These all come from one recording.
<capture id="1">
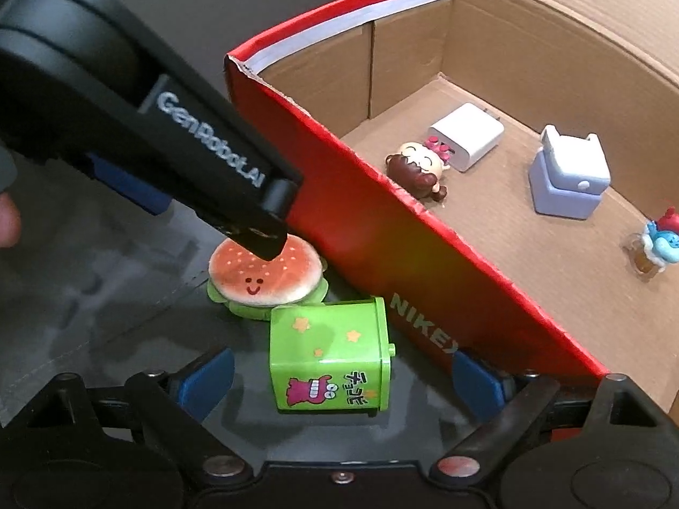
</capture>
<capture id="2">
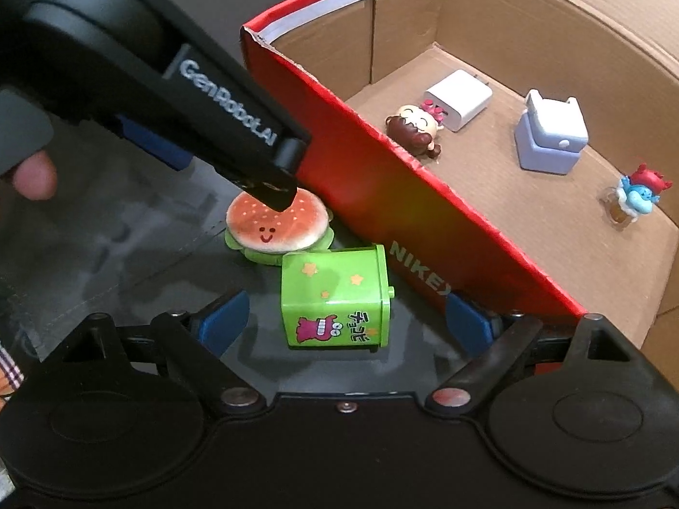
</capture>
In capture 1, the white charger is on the right.
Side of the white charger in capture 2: right.
